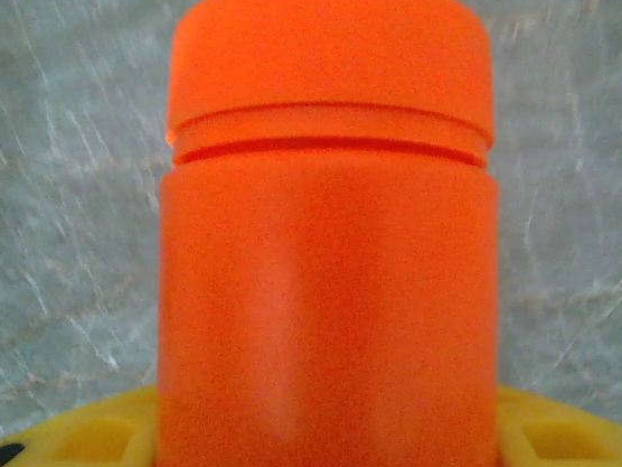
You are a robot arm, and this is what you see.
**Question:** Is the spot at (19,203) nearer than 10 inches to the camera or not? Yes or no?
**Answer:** yes

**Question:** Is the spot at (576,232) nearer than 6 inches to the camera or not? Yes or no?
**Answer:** yes

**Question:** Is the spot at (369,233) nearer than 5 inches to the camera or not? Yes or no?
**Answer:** yes

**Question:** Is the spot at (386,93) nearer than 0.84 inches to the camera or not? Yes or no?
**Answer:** no

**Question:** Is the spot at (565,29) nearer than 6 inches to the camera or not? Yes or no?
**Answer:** yes

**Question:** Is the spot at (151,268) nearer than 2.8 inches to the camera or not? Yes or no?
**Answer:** no

